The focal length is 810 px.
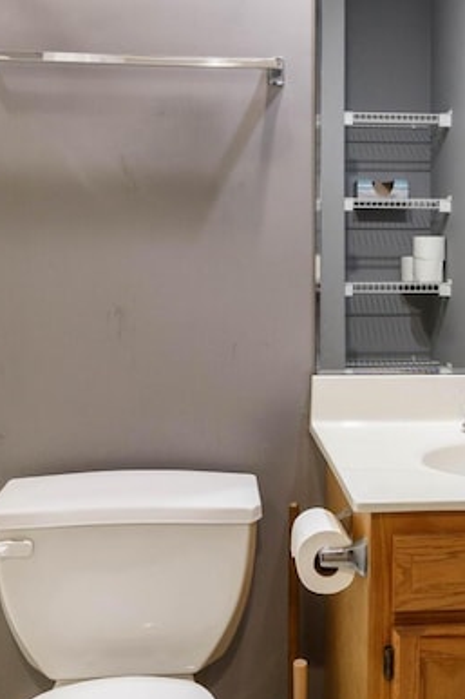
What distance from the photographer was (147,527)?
5.34ft

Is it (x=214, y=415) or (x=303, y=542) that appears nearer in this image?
(x=303, y=542)

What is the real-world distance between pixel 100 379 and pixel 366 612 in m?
0.80

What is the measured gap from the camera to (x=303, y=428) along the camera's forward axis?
1837 mm

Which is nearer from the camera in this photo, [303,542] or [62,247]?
[303,542]

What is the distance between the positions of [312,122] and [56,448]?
0.91m

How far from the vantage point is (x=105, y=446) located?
1.83 metres

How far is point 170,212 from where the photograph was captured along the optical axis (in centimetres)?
178

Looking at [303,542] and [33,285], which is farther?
[33,285]

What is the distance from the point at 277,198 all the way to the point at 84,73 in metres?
0.50

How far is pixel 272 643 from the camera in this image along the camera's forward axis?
6.20 ft

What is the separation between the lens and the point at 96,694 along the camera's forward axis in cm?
151

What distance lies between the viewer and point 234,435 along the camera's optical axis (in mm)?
1832

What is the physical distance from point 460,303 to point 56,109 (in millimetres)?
994

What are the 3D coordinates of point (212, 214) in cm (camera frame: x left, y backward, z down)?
(4, -178, -30)

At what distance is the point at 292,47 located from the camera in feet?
5.72

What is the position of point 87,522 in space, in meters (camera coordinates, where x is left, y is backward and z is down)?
(0.27, -1.62, 0.33)

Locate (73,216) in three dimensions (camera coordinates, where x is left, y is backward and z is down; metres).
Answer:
(0.34, -1.78, -0.30)

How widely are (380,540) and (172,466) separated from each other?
0.66 meters

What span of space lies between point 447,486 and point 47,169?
1072 millimetres

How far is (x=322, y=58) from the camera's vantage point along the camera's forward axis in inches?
68.4
